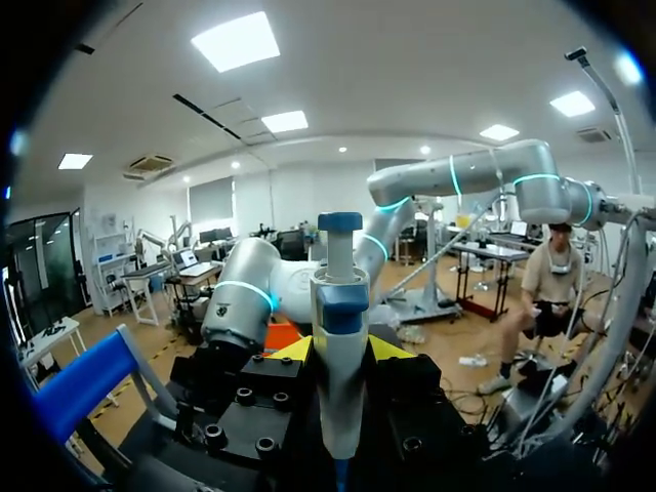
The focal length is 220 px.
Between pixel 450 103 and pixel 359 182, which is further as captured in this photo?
pixel 359 182

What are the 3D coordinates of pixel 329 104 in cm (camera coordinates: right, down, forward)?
(-12.0, -196.2, 230.3)

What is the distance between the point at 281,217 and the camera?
17.146 feet

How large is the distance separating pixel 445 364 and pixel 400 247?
367.5 centimetres

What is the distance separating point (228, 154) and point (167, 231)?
9.416 ft

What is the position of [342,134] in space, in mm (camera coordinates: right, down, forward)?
(69, -2120, 3374)

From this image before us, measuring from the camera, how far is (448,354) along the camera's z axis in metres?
1.524

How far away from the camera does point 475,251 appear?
1.995 meters

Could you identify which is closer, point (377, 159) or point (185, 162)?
point (185, 162)

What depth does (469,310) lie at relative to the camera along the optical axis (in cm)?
215.9

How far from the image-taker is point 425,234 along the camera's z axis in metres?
4.655

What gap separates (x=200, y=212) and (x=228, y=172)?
1528mm

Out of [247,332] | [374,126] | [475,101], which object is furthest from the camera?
[374,126]

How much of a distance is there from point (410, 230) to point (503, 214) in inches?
92.93

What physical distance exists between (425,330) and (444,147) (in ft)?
12.505

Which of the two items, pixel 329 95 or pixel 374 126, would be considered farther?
pixel 374 126

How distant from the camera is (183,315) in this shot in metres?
2.029

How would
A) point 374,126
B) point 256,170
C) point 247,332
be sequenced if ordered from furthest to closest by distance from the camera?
point 256,170, point 374,126, point 247,332

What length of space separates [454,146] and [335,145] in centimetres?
247.2

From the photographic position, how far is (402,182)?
495mm

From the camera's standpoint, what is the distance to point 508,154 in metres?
0.318

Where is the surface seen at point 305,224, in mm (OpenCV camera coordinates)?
(-659, -631, 4307)

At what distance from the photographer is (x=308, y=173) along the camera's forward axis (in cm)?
505.9
